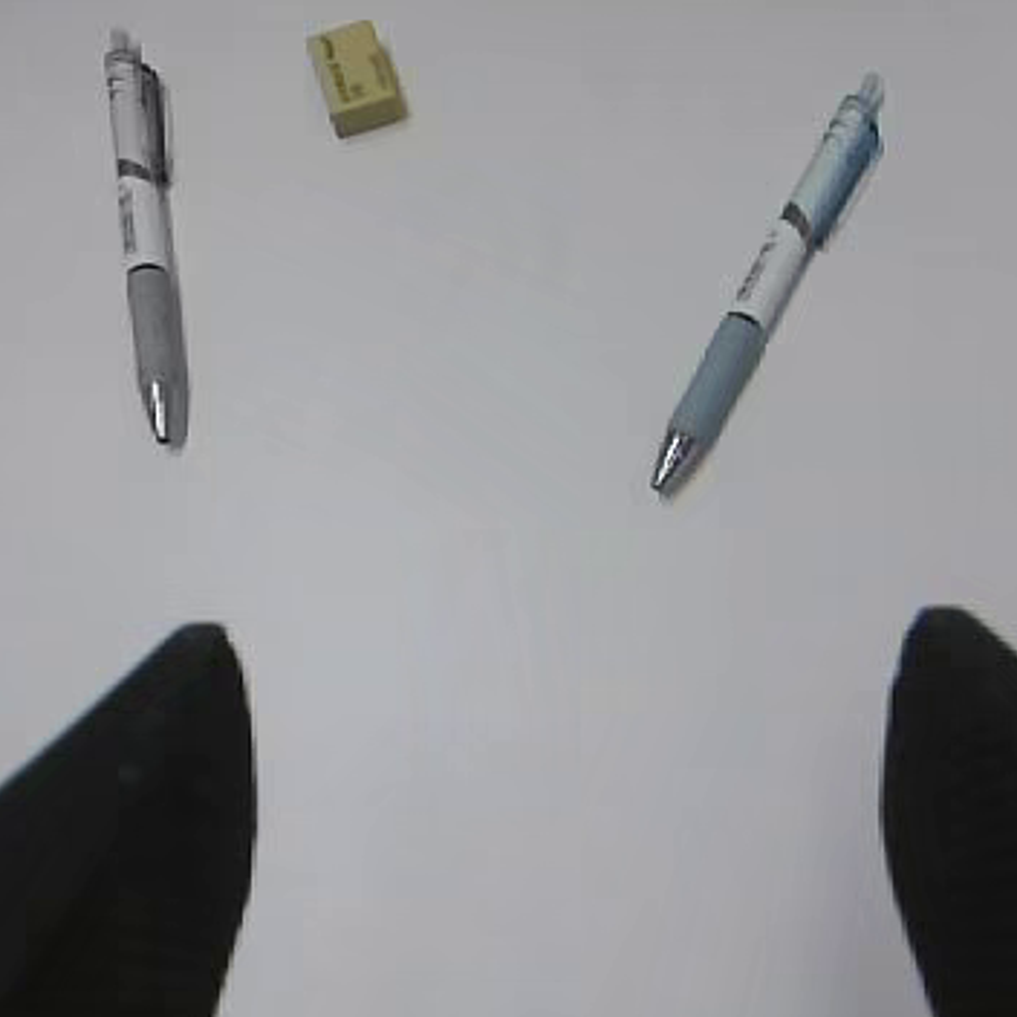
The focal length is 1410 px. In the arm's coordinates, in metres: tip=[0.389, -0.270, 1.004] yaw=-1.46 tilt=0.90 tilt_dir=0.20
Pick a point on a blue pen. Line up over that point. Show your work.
Blue pen: pixel (772, 284)
Going straight down, the gripper lands at: (663, 989)
Error right in the image ≈ 0.038 m
Error up in the image ≈ 0.177 m
Image right, in the arm's axes = (cos(yaw), sin(yaw)) = (cos(-1.46), sin(-1.46)) = (0.111, -0.994)
Image up, in the arm's axes = (-sin(yaw), cos(yaw)) = (0.994, 0.111)
Move = error right · image right + error up · image up = 0.038 · (0.111, -0.994) + 0.177 · (0.994, 0.111) = (0.180, -0.018) m
New position = tip + move = (0.389, -0.270) + (0.180, -0.018) = (0.569, -0.288) m
Length of the move = √(0.180² + (-0.018)²) = 0.181 m
Lined up before the move (within 0.02 m)? 0.181 ≥ 0.02, so no
